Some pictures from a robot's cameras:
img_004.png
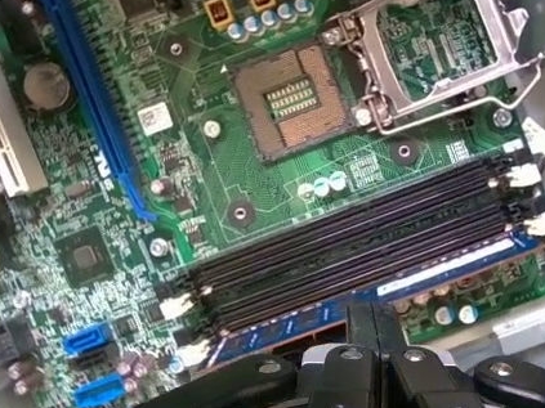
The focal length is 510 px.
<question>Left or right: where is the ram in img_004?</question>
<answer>right</answer>
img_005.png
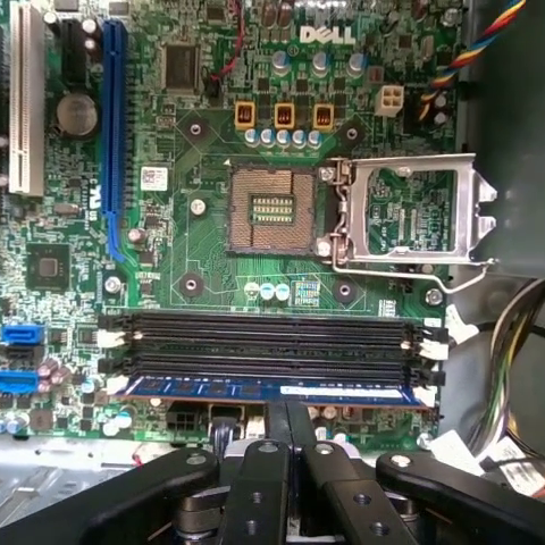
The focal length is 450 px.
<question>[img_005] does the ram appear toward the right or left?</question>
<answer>left</answer>
